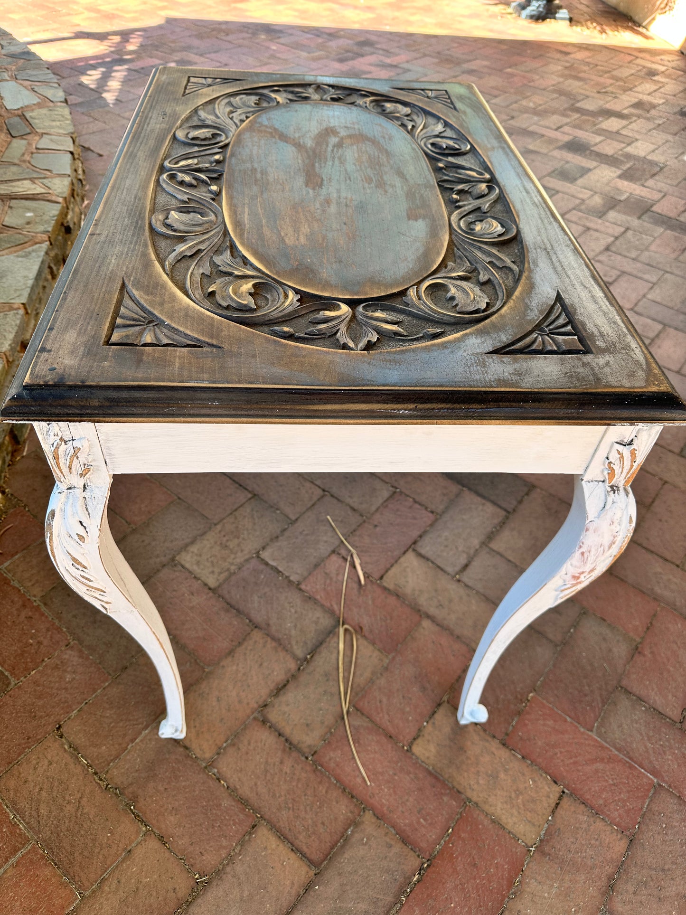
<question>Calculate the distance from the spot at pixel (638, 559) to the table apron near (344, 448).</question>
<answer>73.1 cm</answer>
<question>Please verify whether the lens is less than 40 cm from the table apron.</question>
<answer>nope</answer>
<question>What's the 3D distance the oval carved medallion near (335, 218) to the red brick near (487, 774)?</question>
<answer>71.5 cm</answer>
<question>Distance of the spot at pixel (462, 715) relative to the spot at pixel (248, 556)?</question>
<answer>40.7 cm</answer>
